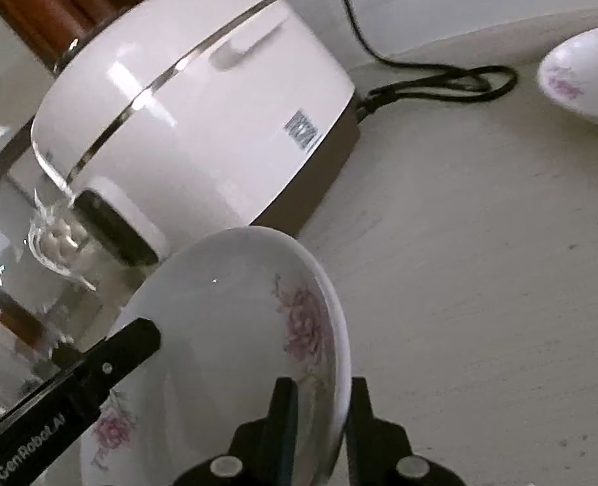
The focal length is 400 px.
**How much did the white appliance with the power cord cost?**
The photo doesn't show what the appliance cost, so I can't tell.

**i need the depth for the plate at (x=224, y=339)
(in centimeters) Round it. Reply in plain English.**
The plate at (x=224, y=339) sits about 17 centimetres away.

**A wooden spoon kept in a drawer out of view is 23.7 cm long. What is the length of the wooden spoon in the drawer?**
The wooden spoon is 23.7 cm long.

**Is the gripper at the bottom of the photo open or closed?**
Closed on a dish's rim

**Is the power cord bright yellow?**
No, it's black.

